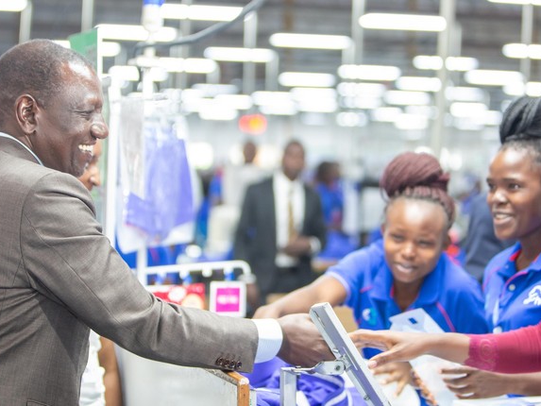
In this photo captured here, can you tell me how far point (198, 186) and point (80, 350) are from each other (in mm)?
9783

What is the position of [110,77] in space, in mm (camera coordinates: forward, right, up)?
(2894, -556, 436)

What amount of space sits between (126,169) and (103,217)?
250 mm

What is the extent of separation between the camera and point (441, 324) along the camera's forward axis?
270 cm

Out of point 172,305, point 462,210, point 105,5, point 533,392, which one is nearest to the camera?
point 172,305

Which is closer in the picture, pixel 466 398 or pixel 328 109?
pixel 466 398

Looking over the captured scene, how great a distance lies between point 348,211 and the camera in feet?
35.8

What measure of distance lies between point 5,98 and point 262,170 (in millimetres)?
8259

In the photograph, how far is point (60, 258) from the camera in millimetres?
1802

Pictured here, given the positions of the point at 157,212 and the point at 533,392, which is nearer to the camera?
the point at 533,392

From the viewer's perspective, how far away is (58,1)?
16.9m

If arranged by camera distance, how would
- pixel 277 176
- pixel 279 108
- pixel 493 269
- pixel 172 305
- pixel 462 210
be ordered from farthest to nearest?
pixel 279 108 → pixel 462 210 → pixel 277 176 → pixel 493 269 → pixel 172 305

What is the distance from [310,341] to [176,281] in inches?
148

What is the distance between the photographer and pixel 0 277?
1.81 m

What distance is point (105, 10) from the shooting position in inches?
654

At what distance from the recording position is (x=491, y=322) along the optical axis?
112 inches

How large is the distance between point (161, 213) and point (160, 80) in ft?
2.36

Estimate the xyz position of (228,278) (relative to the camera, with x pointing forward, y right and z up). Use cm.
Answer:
(394, -20, -36)

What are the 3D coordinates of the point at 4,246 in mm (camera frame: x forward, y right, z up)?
(1808, -579, -95)

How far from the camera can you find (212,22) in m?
14.6

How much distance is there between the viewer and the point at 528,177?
2.74 meters

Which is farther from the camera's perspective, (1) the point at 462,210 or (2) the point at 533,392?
(1) the point at 462,210

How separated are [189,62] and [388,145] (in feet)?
55.3
